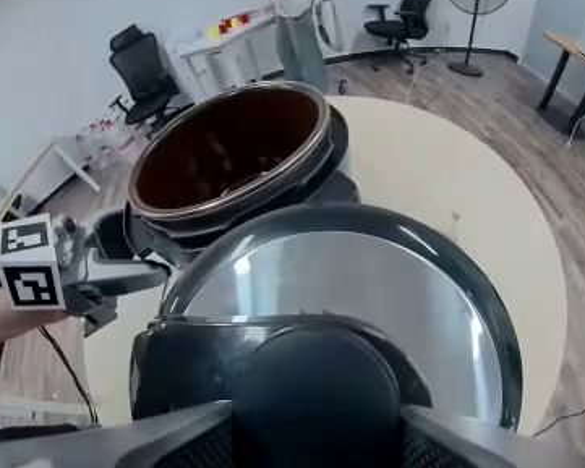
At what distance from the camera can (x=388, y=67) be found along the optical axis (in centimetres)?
254.3

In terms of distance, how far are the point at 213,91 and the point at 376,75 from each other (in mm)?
1755

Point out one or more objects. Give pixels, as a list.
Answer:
- lid [337,290]
- open pot [230,153]

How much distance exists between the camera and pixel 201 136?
34.8 cm

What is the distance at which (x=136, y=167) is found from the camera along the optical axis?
0.283 meters

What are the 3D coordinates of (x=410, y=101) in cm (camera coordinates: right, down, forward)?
(102.9, -125.7, 204.0)

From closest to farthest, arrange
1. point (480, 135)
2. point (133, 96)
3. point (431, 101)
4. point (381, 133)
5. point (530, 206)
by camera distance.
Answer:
point (530, 206), point (381, 133), point (480, 135), point (431, 101), point (133, 96)

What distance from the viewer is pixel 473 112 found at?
181.6cm

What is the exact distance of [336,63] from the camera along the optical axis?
2807 millimetres

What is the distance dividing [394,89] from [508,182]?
7.459ft

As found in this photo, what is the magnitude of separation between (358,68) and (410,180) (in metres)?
2.856

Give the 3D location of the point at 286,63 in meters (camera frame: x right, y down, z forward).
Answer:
(-0.084, -1.533, 2.086)

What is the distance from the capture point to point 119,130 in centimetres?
239.9

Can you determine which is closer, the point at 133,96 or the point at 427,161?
the point at 427,161

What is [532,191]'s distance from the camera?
4.055 feet

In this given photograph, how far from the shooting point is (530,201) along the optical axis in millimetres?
375

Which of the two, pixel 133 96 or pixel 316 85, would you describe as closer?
pixel 316 85

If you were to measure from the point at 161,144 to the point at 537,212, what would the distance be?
2.125 ft
